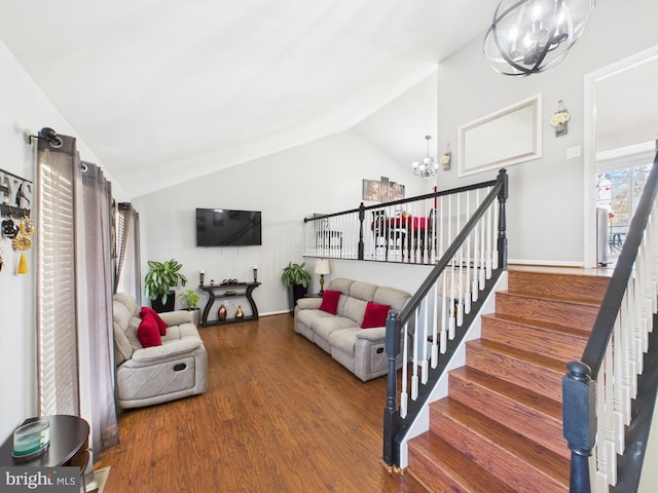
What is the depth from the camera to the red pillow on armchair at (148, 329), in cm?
282.4
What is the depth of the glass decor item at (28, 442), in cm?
123.8
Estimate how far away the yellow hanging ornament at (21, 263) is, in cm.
143.2
